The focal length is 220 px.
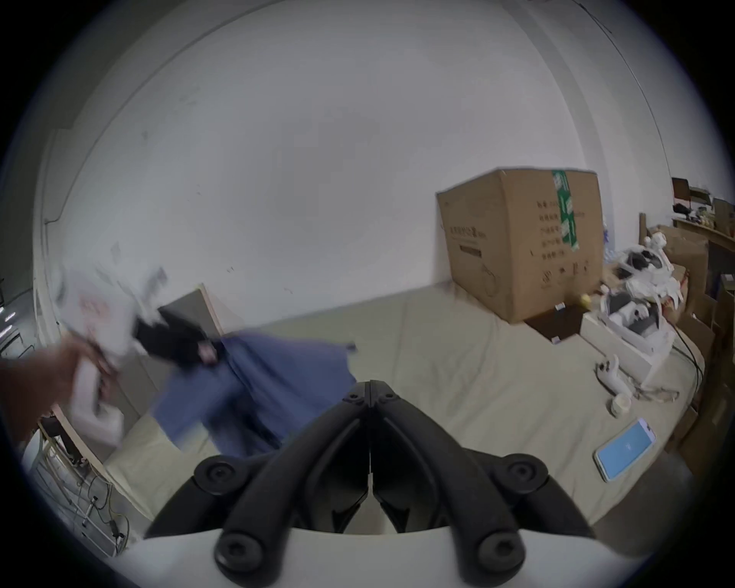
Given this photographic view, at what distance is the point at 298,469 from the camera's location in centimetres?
4.7

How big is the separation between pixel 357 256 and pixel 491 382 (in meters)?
0.90

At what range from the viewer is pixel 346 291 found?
120.7cm

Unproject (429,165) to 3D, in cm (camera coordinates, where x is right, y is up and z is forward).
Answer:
(33.2, 68.8, 100.5)

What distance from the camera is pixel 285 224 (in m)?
1.09

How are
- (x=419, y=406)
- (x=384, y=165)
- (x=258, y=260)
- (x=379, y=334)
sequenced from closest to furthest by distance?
(x=419, y=406) → (x=379, y=334) → (x=384, y=165) → (x=258, y=260)

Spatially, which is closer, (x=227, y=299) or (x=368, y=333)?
(x=368, y=333)

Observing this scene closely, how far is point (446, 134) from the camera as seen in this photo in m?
0.94

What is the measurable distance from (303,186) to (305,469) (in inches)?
47.75

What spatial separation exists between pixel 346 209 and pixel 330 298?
0.49m

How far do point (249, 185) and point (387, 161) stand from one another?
0.78 meters

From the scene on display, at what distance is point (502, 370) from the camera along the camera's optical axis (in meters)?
0.45

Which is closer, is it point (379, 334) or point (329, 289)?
point (379, 334)

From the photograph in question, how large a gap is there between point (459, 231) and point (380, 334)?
0.58 m

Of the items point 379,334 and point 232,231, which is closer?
point 379,334

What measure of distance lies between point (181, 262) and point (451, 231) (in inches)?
67.47

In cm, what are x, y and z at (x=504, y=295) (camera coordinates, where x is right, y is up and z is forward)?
(46.2, -0.5, 63.8)

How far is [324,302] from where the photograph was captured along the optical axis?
1226 mm

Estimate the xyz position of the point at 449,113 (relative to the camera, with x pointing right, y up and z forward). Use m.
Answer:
(0.468, 1.028, 0.891)

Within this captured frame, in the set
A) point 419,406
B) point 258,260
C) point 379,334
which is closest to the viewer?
point 419,406

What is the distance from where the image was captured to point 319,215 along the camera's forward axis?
1.09 m

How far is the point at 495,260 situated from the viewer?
25.58 inches

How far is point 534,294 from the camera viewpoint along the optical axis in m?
0.58
